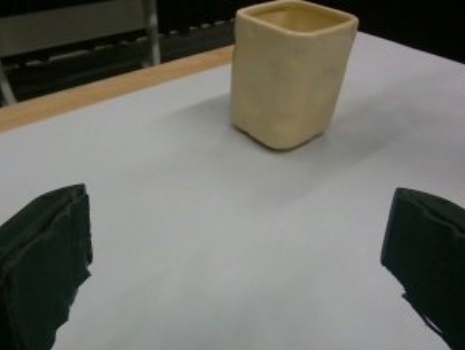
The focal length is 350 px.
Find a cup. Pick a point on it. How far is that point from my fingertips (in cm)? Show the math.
Where the fingertips would meet: at (235, 216), depth ≈ 11.4 cm
Cup: at (291, 73), depth ≈ 27.6 cm
Forward = object depth − fingertip depth = 27.6 − 11.4 = 16.2 cm
Right of the fingertips ≈ 5.8 cm
Down from the fingertips ≈ -10.3 cm
Straight-line distance = √(forward² + right² + down²) = √(16.2² + 5.8² + (-10.3)²) = 20.1 cm
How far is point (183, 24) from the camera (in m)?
2.410
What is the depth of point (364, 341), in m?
0.199
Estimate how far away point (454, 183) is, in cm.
30.4
